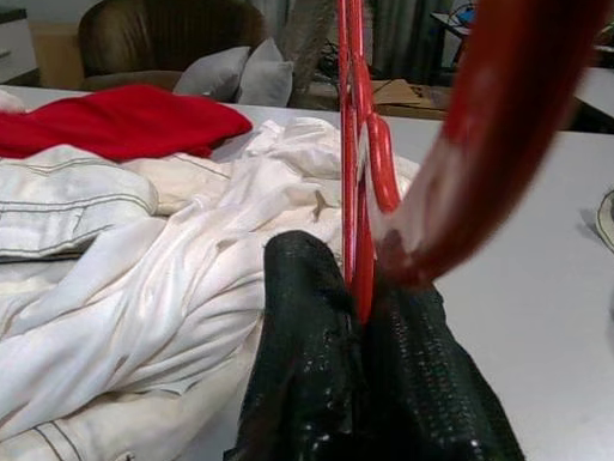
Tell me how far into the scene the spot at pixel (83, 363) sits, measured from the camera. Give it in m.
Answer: 0.191 m
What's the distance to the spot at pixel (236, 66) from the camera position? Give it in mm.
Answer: 1389 mm
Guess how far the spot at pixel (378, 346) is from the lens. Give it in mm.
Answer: 69 mm
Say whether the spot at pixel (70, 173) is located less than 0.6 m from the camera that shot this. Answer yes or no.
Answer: yes
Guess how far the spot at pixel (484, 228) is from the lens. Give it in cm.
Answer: 6.2 cm
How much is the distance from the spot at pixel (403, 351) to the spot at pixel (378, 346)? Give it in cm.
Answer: 0.4 cm
